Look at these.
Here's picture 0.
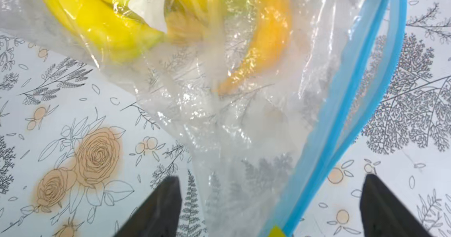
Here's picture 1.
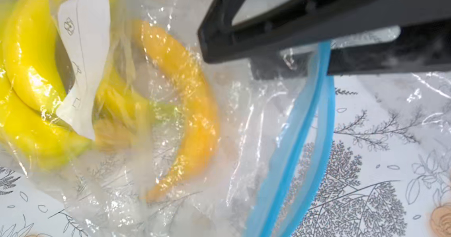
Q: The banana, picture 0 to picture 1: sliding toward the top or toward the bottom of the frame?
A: toward the bottom
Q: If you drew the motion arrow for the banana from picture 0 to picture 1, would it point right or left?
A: left
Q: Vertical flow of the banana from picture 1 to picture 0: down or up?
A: up
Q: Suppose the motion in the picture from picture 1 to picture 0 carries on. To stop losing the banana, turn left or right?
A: right
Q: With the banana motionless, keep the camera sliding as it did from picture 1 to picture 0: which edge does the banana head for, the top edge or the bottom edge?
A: the top edge
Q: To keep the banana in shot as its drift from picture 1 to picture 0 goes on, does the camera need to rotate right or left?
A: right
